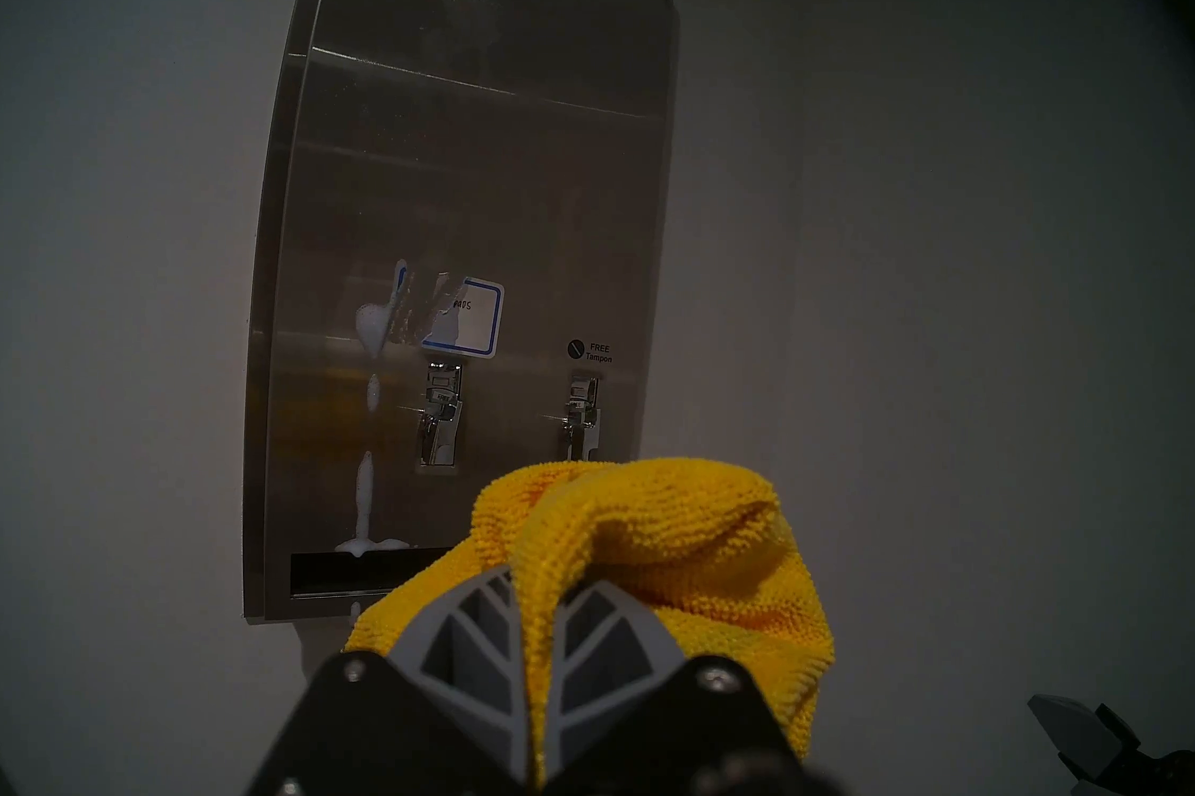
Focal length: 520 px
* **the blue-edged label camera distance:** 15.8 inches
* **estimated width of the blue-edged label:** 2.0 inches
